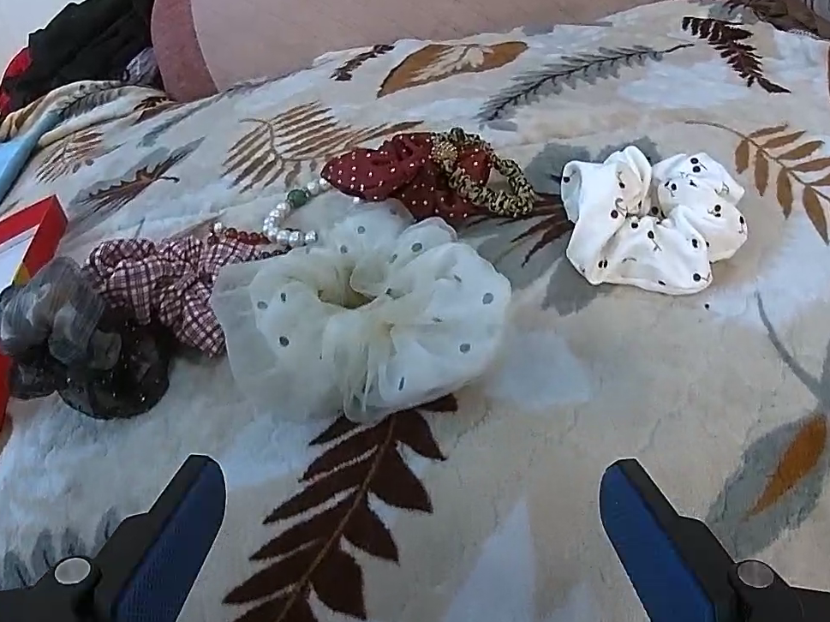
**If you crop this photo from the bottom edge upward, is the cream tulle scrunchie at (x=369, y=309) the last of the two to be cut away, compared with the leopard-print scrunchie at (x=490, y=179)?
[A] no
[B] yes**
A

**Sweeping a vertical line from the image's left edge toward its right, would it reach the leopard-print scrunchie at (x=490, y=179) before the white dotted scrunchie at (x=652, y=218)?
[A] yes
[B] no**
A

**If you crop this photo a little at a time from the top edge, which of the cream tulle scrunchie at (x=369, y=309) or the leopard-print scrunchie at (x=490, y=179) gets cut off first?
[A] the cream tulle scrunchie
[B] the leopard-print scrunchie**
B

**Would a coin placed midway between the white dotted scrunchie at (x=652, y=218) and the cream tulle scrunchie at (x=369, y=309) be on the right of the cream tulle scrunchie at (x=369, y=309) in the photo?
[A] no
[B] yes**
B

